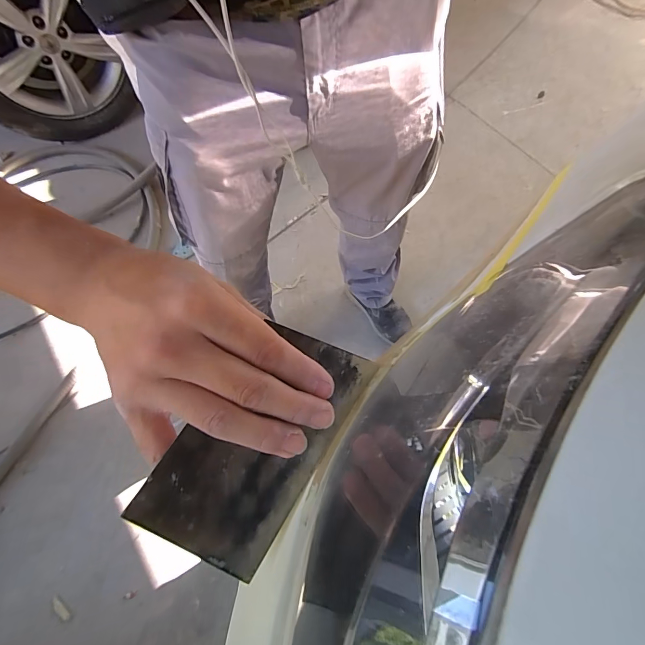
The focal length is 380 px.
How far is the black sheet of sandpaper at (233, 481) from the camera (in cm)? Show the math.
Opposite edges: (308, 335), (183, 550)
True size ≈ 13.7 cm
Size in pixels = √((308 − 183)² + (550 − 335)²) = 249 px
Depth = focal length × true size ÷ size in pixels = 380 × 13.7 ÷ 249 = 20.9 cm
